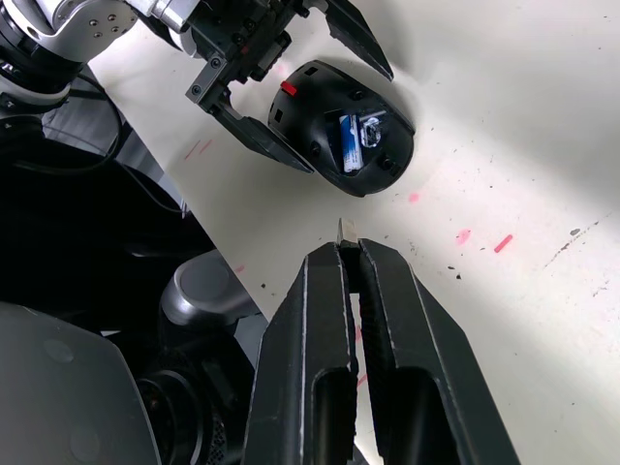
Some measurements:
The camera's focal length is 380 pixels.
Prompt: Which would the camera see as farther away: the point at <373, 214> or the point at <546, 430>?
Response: The point at <373, 214>.

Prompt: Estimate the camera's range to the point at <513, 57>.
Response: 20.5 centimeters.

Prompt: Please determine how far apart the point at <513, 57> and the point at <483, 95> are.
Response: 2.4 centimeters.

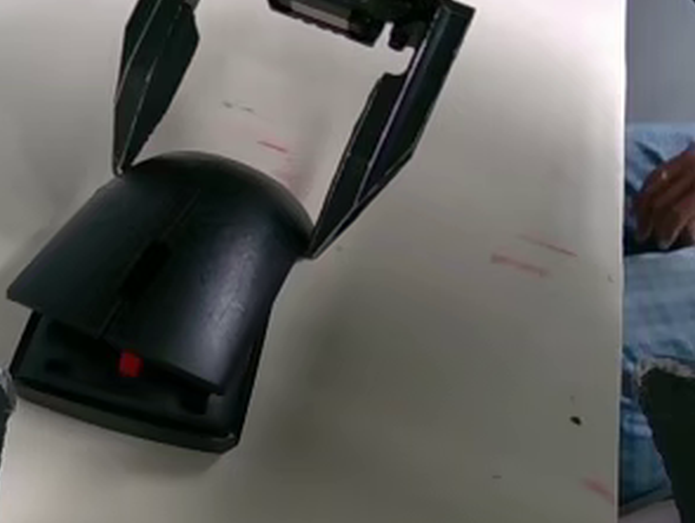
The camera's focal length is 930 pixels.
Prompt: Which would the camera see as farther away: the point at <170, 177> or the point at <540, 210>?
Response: The point at <540, 210>.

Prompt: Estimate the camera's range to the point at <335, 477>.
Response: 22.6 centimeters.

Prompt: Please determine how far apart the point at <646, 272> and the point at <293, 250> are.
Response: 74.7 centimeters.

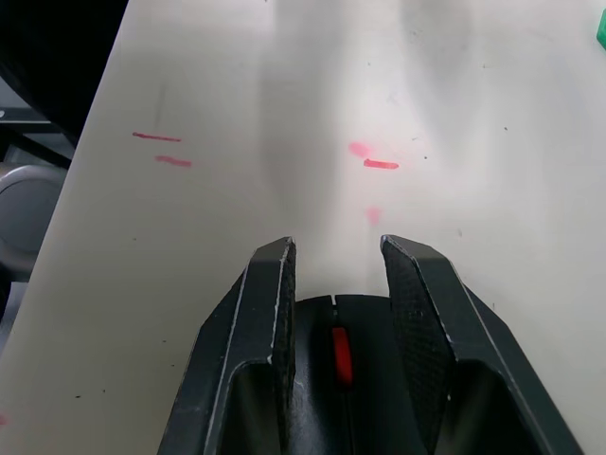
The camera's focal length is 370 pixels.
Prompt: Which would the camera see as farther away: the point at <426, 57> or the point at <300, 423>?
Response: The point at <426, 57>.

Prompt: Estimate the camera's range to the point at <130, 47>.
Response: 17.7 centimeters.

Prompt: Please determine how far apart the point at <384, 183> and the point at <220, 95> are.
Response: 8.2 centimeters.

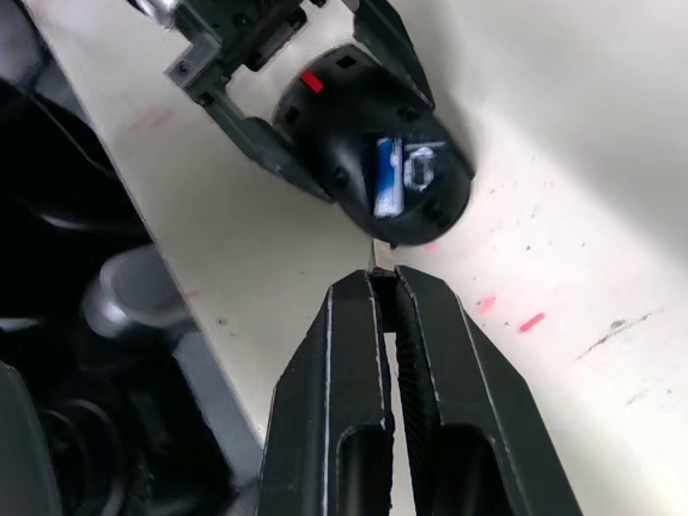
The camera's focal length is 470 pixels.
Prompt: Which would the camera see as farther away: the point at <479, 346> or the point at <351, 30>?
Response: The point at <351, 30>.

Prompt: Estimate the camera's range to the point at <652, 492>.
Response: 17.4 centimeters.

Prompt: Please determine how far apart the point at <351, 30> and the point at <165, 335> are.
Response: 29.4 centimeters.

